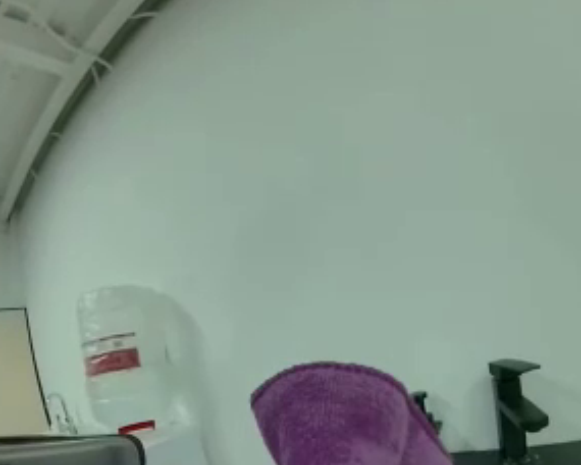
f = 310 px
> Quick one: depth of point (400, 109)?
0.693 metres
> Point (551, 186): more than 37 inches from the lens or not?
Nope
